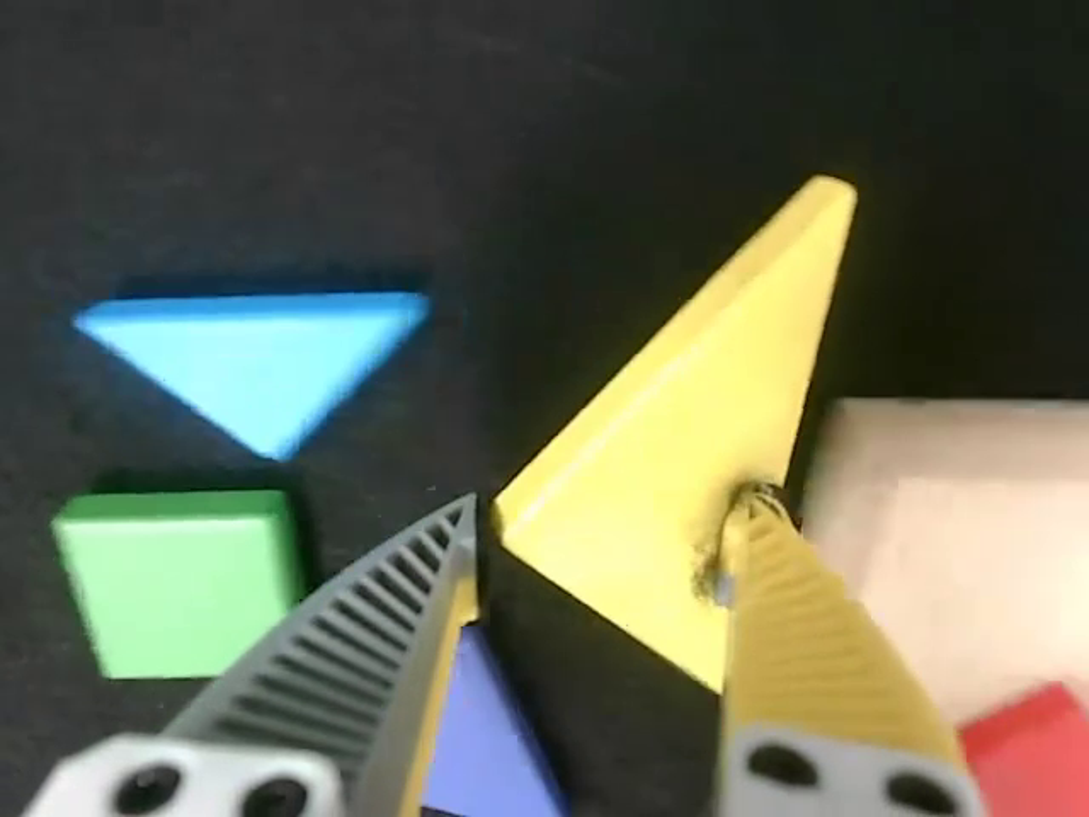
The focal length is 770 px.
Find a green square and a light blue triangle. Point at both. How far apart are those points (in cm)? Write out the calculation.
Green square: pixel (182, 577), depth ≈ 12.2 cm
Light blue triangle: pixel (262, 365), depth ≈ 11.3 cm
Offset in the image plane ≈ 3.6 cm
Depth offset = 12.2 - 11.3 = 0.9 cm
Distance = sqrt(offset in the image plane^2 + depth offset^2) = sqrt(3.6^2 + 0.9^2) = 3.7 cm
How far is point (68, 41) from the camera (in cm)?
9.5
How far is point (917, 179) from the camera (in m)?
0.102
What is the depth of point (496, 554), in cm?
13.1
